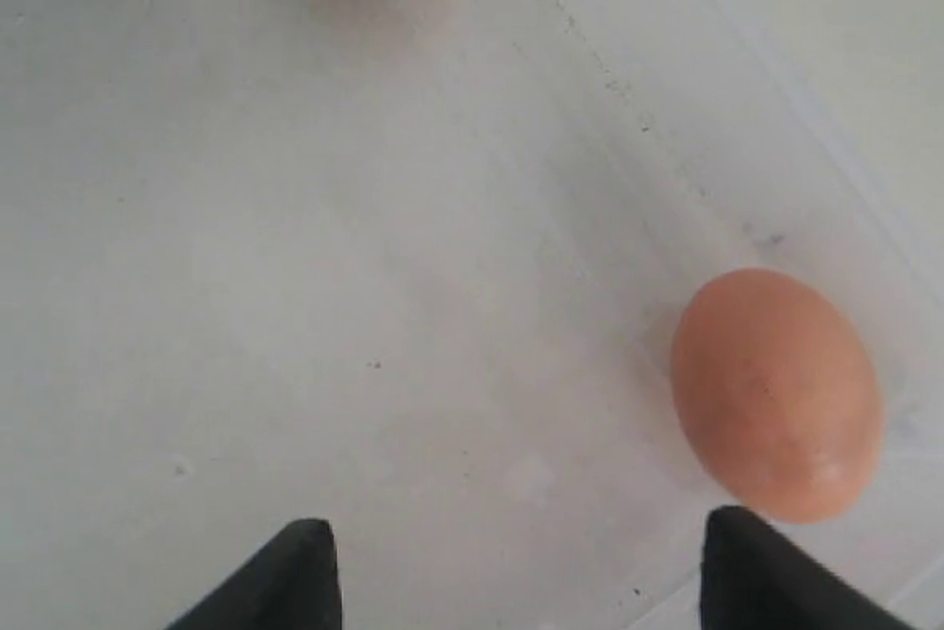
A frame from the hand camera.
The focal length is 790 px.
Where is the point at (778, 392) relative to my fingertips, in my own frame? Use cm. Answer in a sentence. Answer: Expressed in the hand's own frame, the displacement to the point at (778, 392) is 5.5 centimetres to the right, 0.8 centimetres up and 5.0 centimetres forward.
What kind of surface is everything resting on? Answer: A smooth, whitish surface
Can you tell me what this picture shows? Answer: A brown egg sits on a whitish, speckled surface, with two dark gripper tips at the bottom edge and a blurry pinkish patch at the top.
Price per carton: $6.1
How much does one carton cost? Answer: $6.1
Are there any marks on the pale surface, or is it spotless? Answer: It has small dark specks scattered across it and some faint smudges.
